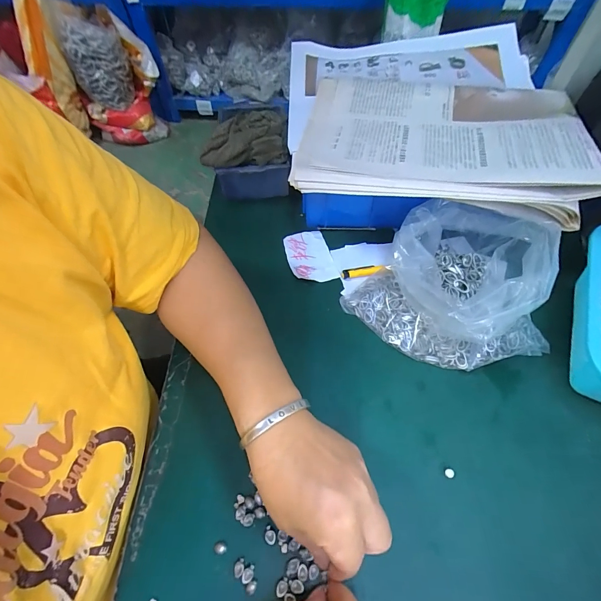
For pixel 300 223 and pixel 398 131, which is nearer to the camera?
pixel 398 131

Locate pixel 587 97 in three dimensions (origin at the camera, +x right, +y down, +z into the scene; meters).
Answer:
(0.299, -0.212, 0.338)

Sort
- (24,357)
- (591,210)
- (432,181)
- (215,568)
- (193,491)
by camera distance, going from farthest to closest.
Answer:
(591,210), (432,181), (193,491), (215,568), (24,357)

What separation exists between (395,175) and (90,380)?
299mm

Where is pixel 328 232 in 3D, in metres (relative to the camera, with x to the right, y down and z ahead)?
(0.035, -0.088, 0.417)

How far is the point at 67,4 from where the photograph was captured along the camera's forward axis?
1.650m

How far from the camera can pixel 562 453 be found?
0.921 ft

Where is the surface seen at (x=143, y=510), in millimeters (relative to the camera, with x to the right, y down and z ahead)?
(-126, 168, 260)

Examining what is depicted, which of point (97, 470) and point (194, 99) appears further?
point (194, 99)

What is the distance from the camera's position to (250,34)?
213.8cm

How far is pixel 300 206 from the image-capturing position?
1.433 feet

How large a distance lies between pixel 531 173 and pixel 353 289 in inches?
7.56

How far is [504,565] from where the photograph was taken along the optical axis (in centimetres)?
24.3

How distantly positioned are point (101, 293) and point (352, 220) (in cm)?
29.8

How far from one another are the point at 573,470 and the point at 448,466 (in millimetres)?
105

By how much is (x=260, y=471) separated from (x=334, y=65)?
49.3cm

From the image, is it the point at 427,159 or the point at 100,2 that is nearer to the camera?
the point at 427,159

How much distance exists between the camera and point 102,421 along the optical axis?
0.211 meters

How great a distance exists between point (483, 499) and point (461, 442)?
0.142 feet

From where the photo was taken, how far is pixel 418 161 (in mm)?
317

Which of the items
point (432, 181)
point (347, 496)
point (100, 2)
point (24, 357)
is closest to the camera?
point (24, 357)

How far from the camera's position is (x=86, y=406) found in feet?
0.653

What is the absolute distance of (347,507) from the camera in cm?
19.6
